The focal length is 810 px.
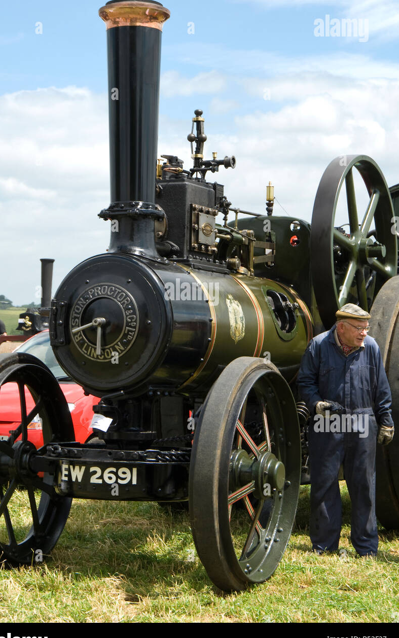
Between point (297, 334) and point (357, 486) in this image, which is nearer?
point (357, 486)

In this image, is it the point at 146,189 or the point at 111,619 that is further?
the point at 146,189

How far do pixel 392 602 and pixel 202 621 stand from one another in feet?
3.07

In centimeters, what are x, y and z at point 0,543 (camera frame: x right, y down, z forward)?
(-103, 117, 422)

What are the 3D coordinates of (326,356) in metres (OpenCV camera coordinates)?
(0.77, 0.23, 4.93)

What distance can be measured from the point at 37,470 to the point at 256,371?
1293mm

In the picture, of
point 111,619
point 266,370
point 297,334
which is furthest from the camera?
point 297,334

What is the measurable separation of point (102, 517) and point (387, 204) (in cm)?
321

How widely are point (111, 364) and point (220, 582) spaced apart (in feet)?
4.00

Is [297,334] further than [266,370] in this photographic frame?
Yes

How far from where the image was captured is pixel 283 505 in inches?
181

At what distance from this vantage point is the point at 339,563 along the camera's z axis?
457 cm

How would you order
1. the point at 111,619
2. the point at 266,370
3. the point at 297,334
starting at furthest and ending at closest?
the point at 297,334 > the point at 266,370 > the point at 111,619

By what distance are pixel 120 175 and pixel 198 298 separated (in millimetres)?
795

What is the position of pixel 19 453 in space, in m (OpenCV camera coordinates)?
(-0.97, 0.72, 4.37)

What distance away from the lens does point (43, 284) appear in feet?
43.7

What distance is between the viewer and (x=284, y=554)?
470 cm

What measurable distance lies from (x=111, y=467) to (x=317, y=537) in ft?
5.05

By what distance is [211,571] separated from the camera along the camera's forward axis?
12.2 feet

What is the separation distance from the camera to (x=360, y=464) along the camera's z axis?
482 centimetres

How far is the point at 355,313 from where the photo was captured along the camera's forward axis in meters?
4.77

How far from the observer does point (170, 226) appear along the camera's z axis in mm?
4793

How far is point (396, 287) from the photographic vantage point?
18.1 feet
